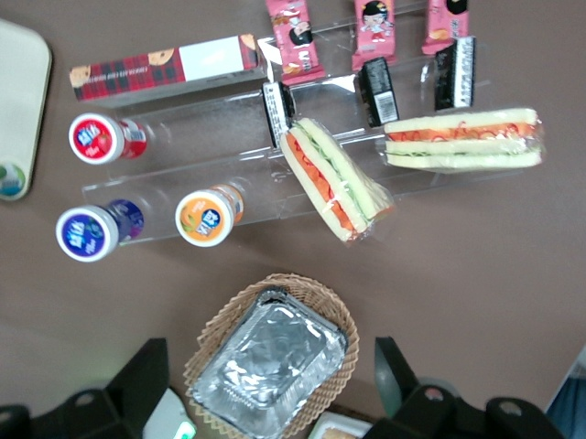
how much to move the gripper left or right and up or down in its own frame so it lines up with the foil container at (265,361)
Left 4.3 cm, down 22.2 cm
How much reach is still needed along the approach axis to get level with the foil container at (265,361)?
37.8 cm
